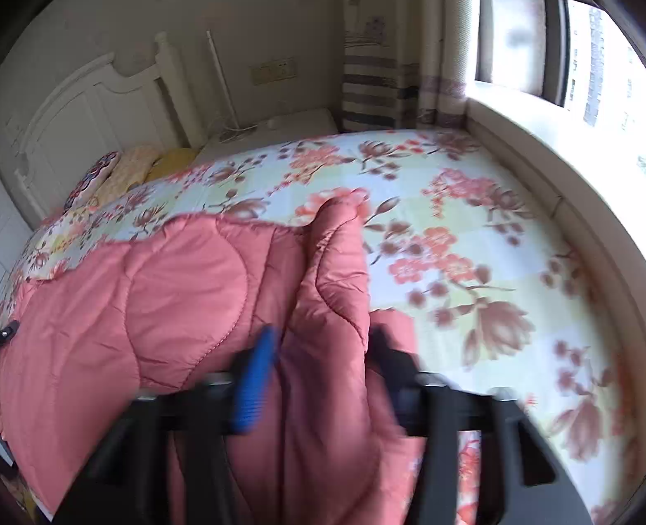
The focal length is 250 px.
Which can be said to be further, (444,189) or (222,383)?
(444,189)

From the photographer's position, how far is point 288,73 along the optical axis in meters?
0.789

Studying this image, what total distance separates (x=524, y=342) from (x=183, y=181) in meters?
0.463

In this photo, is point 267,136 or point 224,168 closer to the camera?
point 224,168

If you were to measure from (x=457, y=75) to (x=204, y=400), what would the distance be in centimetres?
45.6

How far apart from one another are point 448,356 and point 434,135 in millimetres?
335

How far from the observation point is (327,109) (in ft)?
2.960

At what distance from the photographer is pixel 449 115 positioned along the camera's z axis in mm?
329

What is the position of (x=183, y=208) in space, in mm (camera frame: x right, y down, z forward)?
(-186, -72, 297)

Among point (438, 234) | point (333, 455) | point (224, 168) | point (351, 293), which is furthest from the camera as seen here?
point (224, 168)

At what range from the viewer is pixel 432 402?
0.210 ft

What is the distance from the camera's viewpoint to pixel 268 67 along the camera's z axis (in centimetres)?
76.2

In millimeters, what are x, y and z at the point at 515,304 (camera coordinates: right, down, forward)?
(149, 31, 153)

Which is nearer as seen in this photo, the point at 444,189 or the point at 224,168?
the point at 444,189

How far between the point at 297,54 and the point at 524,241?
39.10 inches

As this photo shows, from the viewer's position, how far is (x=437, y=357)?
0.468 feet

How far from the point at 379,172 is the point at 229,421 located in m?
0.281

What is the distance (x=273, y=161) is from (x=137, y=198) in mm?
268

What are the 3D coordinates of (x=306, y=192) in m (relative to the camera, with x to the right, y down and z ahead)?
(-0.018, -0.076, 0.270)

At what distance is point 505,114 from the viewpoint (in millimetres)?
239

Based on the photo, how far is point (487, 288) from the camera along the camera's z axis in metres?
0.166

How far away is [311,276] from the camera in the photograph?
0.129 meters

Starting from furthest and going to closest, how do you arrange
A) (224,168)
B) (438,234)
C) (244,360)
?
(224,168)
(438,234)
(244,360)
